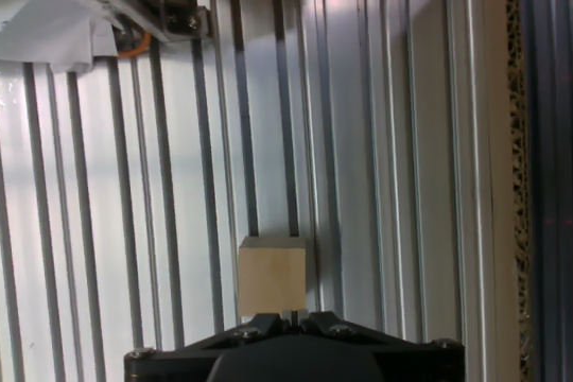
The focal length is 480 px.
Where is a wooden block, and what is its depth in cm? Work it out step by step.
Location: (271, 255)
Opposite edges: (239, 276), (305, 276)
Size in pixels = 305 − 239 = 66 px
Real size ≈ 5.7 cm
Distance from the camera = focal length × real size ÷ size in pixels = 480 × 5.7 ÷ 66 = 41.5 cm
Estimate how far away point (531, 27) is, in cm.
46.6
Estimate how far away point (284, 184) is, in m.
0.47
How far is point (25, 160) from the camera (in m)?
0.46
